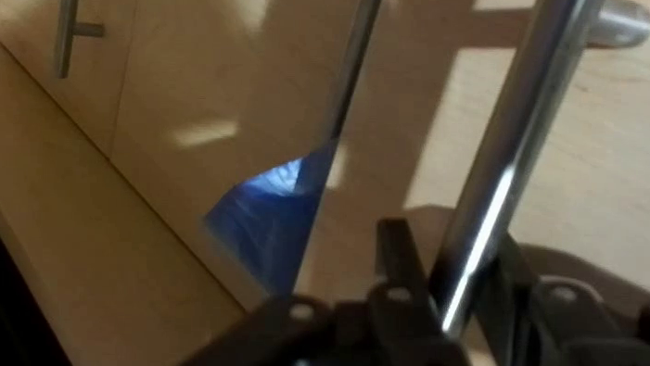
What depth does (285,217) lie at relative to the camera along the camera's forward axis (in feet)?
0.82

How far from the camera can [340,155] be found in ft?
0.70

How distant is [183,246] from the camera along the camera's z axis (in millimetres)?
416

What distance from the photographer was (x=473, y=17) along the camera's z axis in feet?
0.58

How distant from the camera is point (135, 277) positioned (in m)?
0.38

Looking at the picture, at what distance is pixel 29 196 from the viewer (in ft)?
1.39

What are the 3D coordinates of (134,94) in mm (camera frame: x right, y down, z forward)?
(-130, -61, 465)

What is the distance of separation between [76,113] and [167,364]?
28.3cm

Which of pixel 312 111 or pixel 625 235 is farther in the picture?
pixel 312 111

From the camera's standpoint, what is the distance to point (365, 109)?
0.20 metres

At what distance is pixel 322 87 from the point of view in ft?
1.05

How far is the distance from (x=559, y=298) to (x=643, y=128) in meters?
0.04

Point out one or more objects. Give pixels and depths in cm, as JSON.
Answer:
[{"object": "bar handle", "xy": [535, 87], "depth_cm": 13.0}]

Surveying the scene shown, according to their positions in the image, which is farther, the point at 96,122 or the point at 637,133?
the point at 96,122

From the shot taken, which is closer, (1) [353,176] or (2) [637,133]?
(2) [637,133]

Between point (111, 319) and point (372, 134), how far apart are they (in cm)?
20.0

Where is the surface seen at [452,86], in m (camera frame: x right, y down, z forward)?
(0.034, -0.026, 0.182)

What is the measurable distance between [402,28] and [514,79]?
6.7 cm
